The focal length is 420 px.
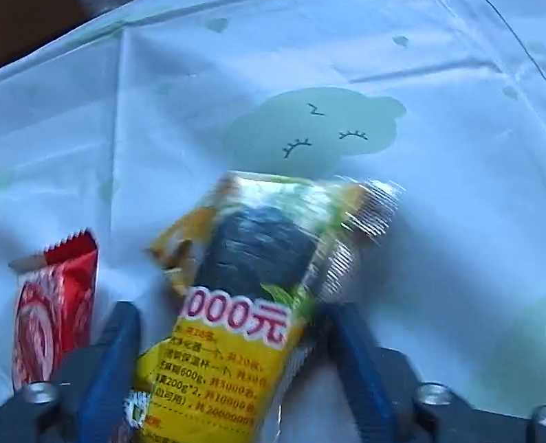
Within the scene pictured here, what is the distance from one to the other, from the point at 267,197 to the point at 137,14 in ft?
0.575

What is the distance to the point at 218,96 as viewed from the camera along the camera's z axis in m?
0.177

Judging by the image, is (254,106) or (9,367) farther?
(254,106)

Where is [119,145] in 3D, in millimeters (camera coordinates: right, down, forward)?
(-66, -33, 173)

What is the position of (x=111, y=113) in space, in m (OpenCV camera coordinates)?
(-0.075, -0.051, 0.184)

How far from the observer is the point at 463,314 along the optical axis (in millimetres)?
119

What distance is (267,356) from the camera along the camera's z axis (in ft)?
0.317

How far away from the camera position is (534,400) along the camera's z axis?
0.330ft

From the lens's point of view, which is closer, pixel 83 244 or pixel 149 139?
pixel 83 244

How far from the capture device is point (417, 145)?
0.150 meters

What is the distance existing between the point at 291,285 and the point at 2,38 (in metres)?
1.317

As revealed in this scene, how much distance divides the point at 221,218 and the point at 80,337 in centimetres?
6.3

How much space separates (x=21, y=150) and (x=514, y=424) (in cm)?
22.6

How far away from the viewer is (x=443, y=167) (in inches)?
5.67

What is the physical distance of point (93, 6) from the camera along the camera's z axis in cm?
34.8

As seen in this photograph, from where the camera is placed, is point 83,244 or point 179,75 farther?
point 179,75

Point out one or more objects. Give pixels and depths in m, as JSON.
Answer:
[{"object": "white cloth-covered worktop", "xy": [479, 148], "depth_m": 0.145}]

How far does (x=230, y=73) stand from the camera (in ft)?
0.601
